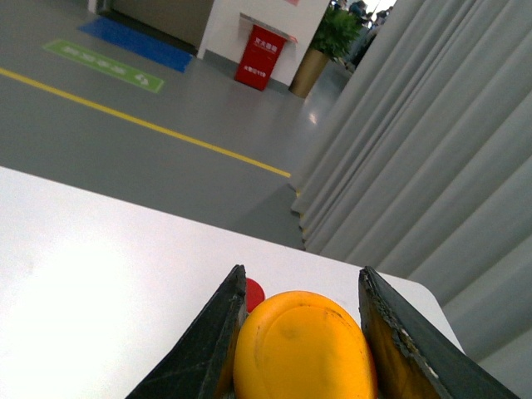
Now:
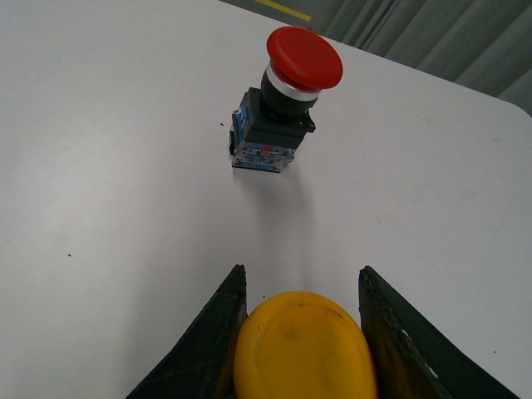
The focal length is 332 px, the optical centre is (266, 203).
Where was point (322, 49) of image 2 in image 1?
[253, 290]
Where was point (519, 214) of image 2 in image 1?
hidden
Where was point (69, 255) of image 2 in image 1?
out of view
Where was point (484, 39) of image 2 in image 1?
[417, 214]
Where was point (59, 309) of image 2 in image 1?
out of view
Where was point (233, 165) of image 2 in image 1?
hidden
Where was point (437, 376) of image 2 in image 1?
on the gripper
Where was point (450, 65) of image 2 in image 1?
[396, 230]
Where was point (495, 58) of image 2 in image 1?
[425, 230]
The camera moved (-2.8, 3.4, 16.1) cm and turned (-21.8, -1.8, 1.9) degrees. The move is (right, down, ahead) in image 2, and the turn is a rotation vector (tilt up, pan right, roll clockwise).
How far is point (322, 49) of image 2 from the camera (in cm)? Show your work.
In image 1: (253, 290)
Lens distortion: small
With the camera's turn undone = (253, 290) rotated by (21.8, 1.8, -1.9) degrees = (264, 162)
Disparity in y = 162 − 49 = 113 px
Pixels from centre = 162 − 203 = -41 px
Depth = (focal length × move down − pixels from centre × move ahead) ÷ disparity = (332 × 3.4 − (-41) × 16.1) ÷ 113 = (1128.8 − (-660.1)) ÷ 113 = 1788.9 ÷ 113 = 15.8 cm
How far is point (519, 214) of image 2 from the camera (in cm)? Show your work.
In image 1: hidden, so can't triangulate
Estimated depth ≈ 28.8 cm
